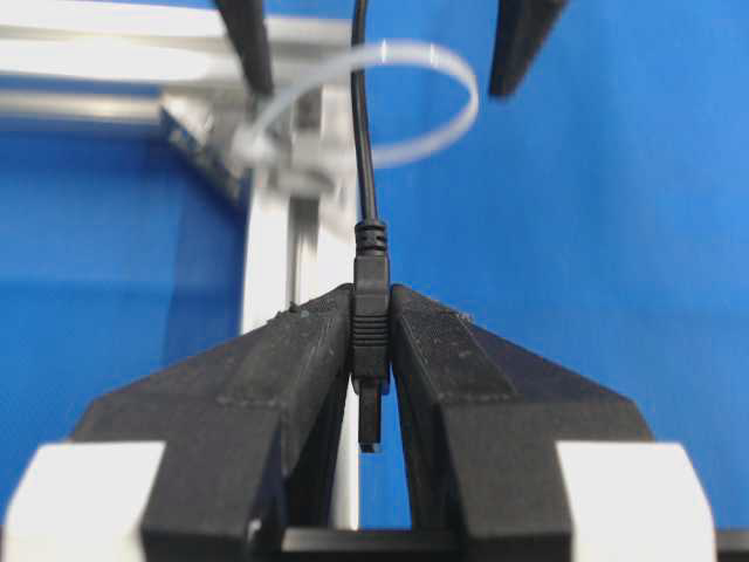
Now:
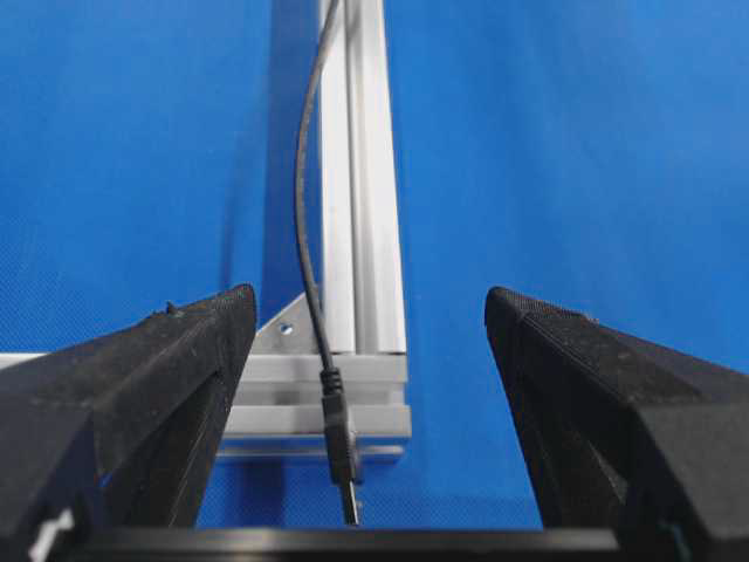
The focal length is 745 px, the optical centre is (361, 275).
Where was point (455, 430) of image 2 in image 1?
out of view
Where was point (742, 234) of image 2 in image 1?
out of view
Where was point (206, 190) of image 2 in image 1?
out of view
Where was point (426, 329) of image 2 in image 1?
out of view
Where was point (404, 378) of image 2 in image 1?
out of view
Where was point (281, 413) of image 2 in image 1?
out of view
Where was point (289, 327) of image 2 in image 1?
out of view
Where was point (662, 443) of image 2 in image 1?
on the gripper
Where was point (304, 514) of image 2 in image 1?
out of view
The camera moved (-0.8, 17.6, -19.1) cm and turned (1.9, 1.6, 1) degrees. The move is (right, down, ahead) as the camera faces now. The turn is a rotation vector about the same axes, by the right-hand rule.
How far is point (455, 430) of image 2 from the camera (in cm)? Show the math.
In image 1: out of view, so can't triangulate
Estimated depth ~ 27.2 cm
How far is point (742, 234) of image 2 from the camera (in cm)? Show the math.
In image 1: out of view, so can't triangulate
Estimated depth ~ 33.6 cm
